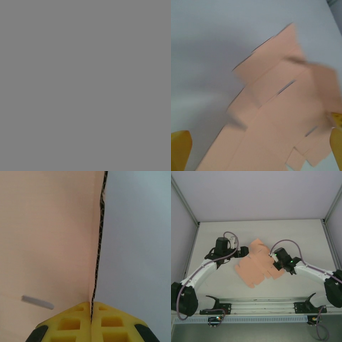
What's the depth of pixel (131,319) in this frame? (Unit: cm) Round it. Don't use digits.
seven centimetres

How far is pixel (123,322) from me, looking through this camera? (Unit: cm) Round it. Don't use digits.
seven centimetres

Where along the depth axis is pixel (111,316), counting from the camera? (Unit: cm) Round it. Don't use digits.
seven centimetres

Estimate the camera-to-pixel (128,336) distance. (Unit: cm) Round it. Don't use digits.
six centimetres

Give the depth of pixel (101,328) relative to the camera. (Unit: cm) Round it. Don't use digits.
six centimetres

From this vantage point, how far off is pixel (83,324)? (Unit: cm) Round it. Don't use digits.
six centimetres

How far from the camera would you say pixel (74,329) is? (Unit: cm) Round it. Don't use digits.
seven centimetres

